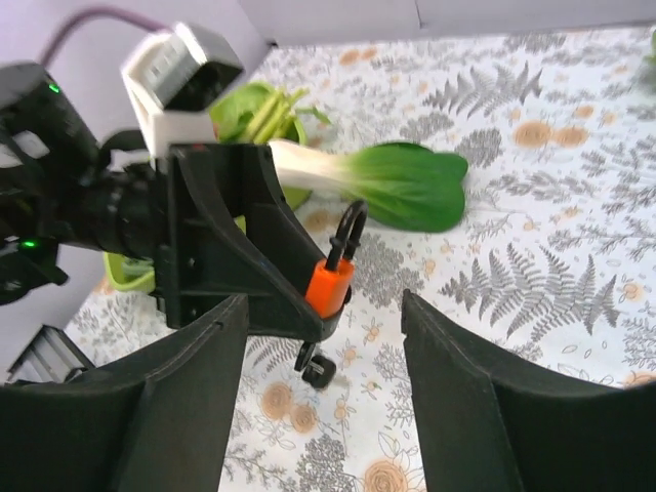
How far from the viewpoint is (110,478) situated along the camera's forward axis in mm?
62

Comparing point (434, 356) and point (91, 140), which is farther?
point (91, 140)

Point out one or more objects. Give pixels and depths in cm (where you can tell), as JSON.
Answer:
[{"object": "bok choy", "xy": [384, 182], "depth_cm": 44.8}, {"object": "black-headed key", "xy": [316, 367]}]

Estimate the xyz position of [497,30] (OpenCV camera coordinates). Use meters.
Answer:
(0.253, -0.329, 0.595)

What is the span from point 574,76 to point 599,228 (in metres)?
0.219

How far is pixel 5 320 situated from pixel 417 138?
73.6cm

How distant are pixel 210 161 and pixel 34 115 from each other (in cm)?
9.5

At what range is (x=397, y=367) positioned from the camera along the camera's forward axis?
1.333 feet

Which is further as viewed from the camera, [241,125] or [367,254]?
[241,125]

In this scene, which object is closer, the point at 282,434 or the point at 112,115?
the point at 282,434

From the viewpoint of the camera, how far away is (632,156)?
1.331 feet

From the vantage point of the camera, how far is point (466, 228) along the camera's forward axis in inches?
17.70

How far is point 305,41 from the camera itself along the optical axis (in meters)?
0.841

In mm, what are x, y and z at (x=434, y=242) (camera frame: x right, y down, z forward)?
(120, -9, 459)

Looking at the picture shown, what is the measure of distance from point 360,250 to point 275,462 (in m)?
0.254

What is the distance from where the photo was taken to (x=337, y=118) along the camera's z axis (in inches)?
25.71

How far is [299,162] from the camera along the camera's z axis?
1.502 feet

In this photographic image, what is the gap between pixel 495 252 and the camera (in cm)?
42.1
